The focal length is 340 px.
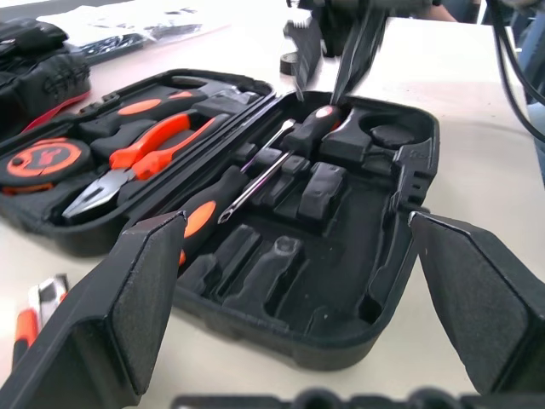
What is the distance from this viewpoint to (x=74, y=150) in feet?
0.776

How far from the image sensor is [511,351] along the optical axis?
2.42 inches

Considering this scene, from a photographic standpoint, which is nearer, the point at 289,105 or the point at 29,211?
the point at 29,211

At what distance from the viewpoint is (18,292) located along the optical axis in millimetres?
168

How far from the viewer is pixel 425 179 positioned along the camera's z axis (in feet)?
0.682

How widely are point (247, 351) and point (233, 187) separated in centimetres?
9.9

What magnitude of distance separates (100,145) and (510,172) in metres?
0.309

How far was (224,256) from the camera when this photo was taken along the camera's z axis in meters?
0.174

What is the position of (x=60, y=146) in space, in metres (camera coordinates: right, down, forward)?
(-0.152, -0.044, 0.240)

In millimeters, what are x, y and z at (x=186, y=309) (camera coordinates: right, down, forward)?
(-37, 45, 149)

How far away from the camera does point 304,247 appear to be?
0.190 meters

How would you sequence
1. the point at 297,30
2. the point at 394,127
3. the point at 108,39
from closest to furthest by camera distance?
the point at 297,30 < the point at 394,127 < the point at 108,39

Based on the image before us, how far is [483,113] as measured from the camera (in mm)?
337

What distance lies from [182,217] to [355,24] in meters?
0.185

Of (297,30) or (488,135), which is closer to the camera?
(297,30)

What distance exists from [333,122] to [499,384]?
23.9 cm

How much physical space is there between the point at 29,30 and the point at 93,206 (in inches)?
9.66

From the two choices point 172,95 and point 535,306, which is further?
point 172,95

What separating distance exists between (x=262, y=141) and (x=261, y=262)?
0.133 metres

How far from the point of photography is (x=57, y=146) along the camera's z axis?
24.0 centimetres

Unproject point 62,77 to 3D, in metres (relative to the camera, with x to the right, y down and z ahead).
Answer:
(-0.213, -0.133, 0.341)

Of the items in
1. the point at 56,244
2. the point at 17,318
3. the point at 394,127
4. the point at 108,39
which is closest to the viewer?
the point at 17,318

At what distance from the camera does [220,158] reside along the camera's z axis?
0.234 meters
